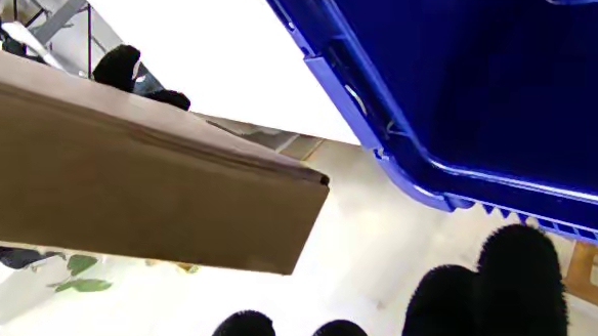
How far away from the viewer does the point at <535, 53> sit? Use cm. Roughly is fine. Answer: 33 centimetres.
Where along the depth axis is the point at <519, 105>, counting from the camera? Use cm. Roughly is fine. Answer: 31 centimetres.
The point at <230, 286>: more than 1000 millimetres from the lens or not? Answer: No.
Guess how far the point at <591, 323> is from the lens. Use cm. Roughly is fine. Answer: 61 centimetres.
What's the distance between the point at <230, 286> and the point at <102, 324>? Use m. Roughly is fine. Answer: 0.19 metres.
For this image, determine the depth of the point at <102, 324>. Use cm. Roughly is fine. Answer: 75 centimetres.
